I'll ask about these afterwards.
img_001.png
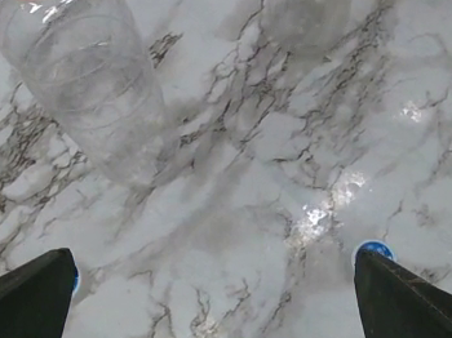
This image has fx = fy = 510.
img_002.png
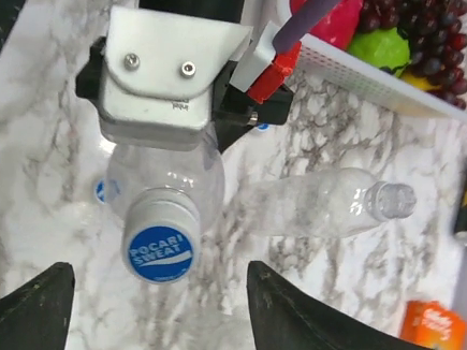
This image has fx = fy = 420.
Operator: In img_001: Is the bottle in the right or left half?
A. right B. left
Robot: B
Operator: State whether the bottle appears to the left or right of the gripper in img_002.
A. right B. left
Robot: A
